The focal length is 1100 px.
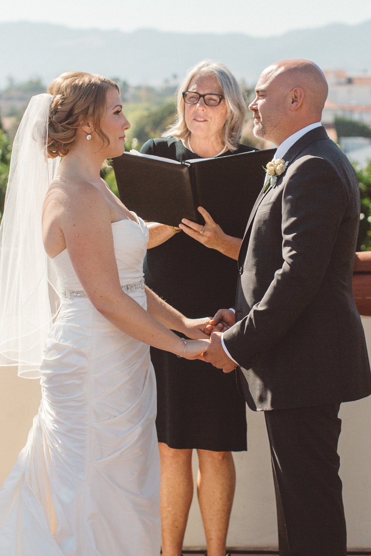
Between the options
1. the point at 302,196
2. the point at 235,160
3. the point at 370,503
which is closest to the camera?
the point at 302,196

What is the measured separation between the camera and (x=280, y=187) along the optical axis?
335 centimetres

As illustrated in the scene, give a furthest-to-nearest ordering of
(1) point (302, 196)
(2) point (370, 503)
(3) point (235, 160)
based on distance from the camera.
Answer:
(2) point (370, 503) > (3) point (235, 160) > (1) point (302, 196)

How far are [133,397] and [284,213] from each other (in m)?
0.78

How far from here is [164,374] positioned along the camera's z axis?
419 centimetres

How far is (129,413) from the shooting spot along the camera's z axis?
3.52m

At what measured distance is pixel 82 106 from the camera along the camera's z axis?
11.1 feet

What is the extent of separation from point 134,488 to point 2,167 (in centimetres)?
1259

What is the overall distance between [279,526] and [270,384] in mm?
595

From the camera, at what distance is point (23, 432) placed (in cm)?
466

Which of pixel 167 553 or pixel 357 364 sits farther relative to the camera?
pixel 167 553

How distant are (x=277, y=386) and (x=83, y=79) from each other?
113 centimetres

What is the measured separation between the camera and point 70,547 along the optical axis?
3.42 meters

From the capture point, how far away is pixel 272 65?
11.7ft

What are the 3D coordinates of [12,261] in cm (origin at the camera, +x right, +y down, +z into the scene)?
(-59, -6, 374)

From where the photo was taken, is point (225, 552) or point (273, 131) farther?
point (225, 552)

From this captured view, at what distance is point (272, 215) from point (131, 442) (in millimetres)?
849

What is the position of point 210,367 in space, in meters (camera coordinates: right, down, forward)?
(0.09, 0.34, 4.16)

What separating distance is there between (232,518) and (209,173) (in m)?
1.63

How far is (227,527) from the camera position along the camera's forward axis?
167 inches

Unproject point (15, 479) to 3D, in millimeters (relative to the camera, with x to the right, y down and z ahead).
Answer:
(-531, 626, 3481)

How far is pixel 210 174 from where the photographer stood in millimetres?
3848
